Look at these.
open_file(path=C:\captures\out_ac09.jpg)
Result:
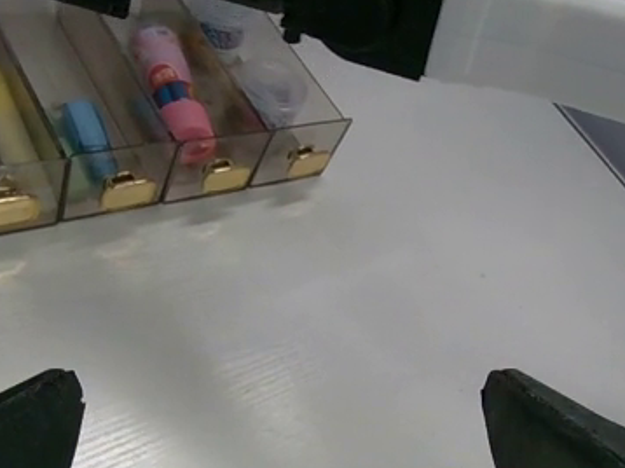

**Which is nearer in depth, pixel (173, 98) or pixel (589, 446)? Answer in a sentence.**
It's pixel (589, 446).

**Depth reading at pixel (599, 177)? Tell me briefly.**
Looks like 802 mm.

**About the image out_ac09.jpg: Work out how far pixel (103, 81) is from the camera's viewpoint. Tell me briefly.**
Estimated at 554 mm.

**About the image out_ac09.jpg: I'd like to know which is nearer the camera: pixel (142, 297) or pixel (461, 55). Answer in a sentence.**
It's pixel (461, 55).

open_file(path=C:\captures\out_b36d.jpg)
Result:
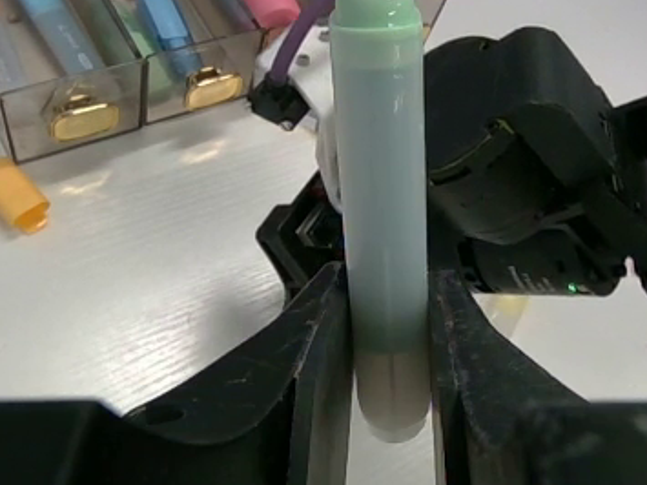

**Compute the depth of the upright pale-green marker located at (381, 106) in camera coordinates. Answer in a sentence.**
The depth is 103 mm.

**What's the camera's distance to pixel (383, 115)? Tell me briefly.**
103 mm or so.

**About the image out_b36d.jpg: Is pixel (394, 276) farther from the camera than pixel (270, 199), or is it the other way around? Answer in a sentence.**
It's pixel (270, 199).

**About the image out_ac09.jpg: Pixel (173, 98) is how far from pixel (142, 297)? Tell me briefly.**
roughly 171 mm

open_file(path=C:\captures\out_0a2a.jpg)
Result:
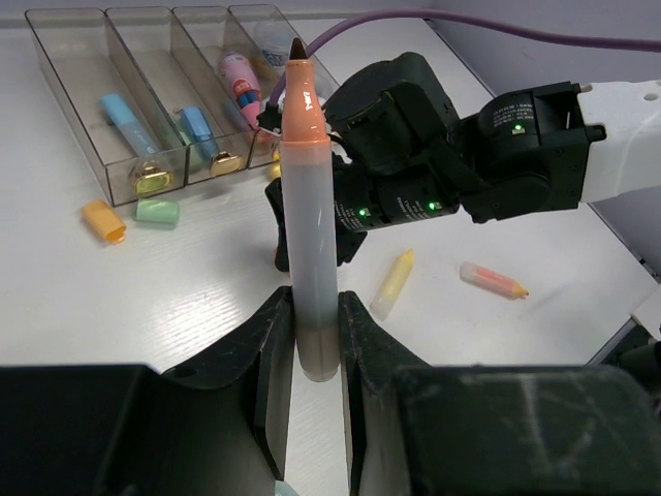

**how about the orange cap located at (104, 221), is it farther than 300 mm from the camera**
yes

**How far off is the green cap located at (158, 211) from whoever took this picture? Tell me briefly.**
Roughly 402 mm.

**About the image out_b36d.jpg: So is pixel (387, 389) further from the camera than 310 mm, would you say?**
no

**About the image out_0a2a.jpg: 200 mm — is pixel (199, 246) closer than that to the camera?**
no

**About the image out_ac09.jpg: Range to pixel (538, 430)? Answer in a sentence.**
Its depth is about 115 mm.

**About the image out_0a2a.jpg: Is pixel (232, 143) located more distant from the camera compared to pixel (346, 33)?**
no

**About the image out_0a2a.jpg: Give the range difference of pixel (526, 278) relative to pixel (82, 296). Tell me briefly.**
Estimated 210 mm.

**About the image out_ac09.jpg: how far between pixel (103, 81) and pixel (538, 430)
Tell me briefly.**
Roughly 508 mm in a straight line.

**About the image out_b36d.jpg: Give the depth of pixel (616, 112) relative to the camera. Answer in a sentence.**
The camera is 262 mm from pixel (616, 112).

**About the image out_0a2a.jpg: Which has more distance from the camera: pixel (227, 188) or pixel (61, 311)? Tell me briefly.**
pixel (227, 188)

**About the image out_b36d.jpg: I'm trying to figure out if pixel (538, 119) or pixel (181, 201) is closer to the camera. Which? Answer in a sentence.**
Pixel (538, 119) is in front.

